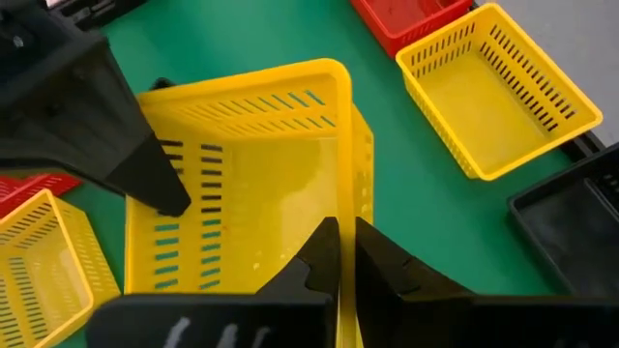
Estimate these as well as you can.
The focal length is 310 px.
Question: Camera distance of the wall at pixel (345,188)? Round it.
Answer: About 0.09 m

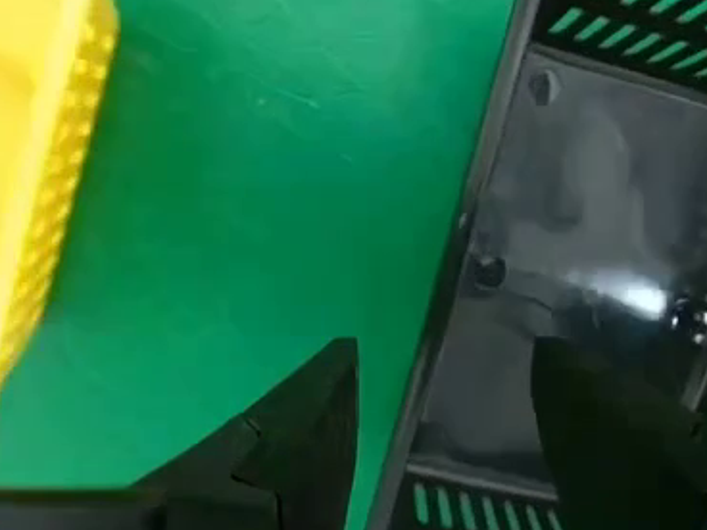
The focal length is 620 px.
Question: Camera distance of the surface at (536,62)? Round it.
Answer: About 0.16 m

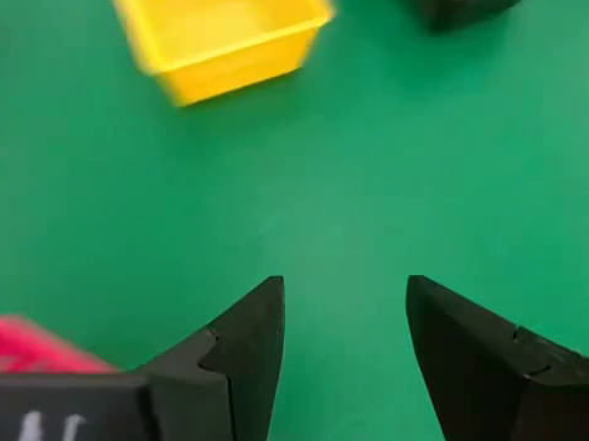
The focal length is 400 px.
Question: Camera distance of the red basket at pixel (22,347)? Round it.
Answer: About 0.17 m

